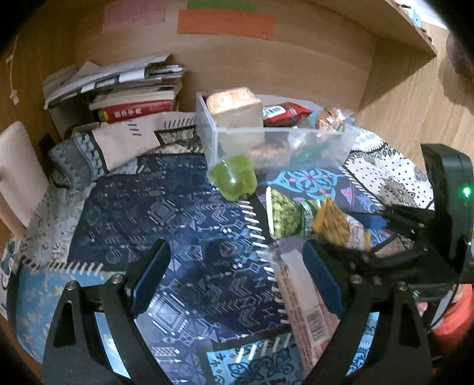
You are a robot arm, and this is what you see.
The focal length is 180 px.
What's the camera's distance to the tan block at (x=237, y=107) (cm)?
approximately 17.3cm
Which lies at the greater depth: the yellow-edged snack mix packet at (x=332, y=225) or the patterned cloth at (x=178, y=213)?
the patterned cloth
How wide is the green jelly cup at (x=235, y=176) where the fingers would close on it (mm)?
approximately 45mm
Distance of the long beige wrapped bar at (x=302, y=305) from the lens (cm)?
approximately 10.9cm
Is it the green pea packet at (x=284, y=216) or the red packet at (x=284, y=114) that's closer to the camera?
the green pea packet
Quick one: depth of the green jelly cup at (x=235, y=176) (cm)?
approximately 18.9cm
